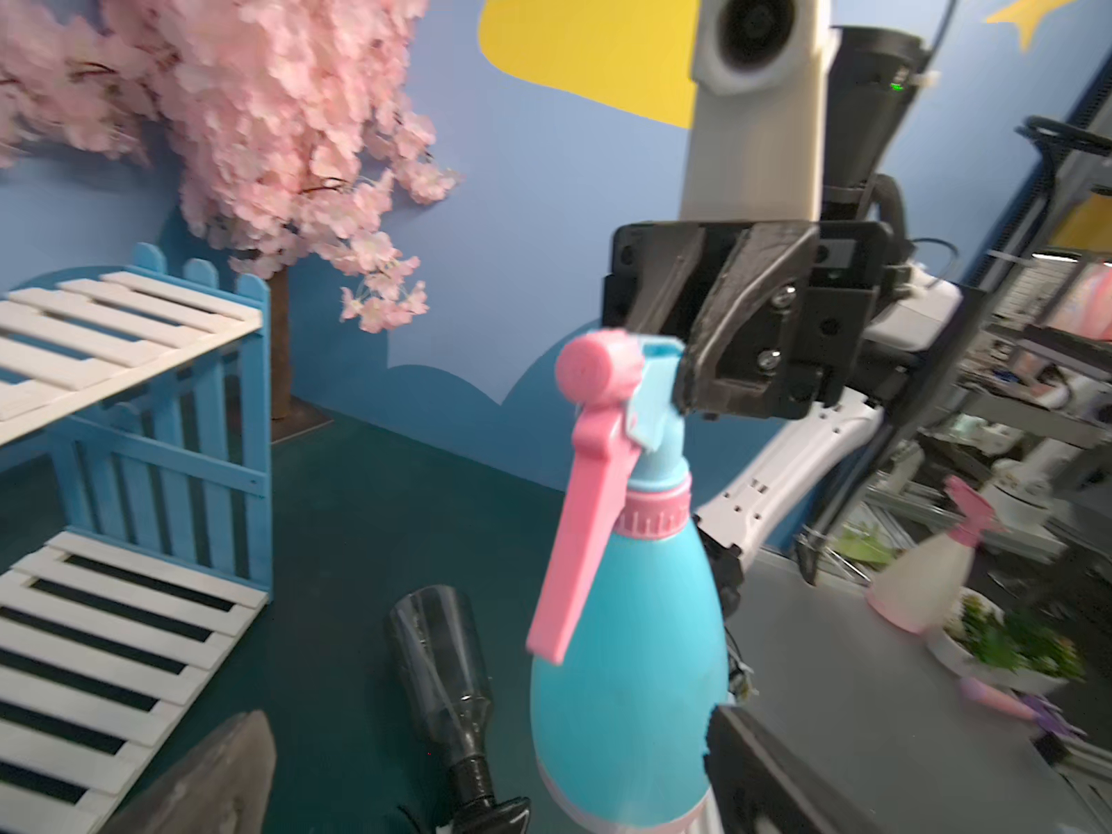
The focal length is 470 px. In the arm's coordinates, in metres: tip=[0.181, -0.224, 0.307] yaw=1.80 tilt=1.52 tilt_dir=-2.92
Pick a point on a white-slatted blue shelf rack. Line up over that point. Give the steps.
White-slatted blue shelf rack: pixel (50, 679)
Where the gripper would land: below the image
Gap right in the image: about -0.266 m
Gap up in the image: about 0.158 m
Image right, in the arm's axes = (cos(yaw), sin(yaw)) = (cos(1.80), sin(1.80)) = (-0.227, 0.974)
Image up, in the arm's axes = (-sin(yaw), cos(yaw)) = (-0.974, -0.227)
Move = gap right * image right + gap up * image up = -0.266 * (-0.227, 0.974) + 0.158 * (-0.974, -0.227) = (-0.094, -0.295) m
Goal = tip + move = (0.181, -0.224) + (-0.094, -0.295) = (0.087, -0.519) m
Distance to move = sqrt((-0.094)^2 + (-0.295)^2) = 0.310 m
Already lined up (within 0.02 m)? 0.310 >= 0.02, so no
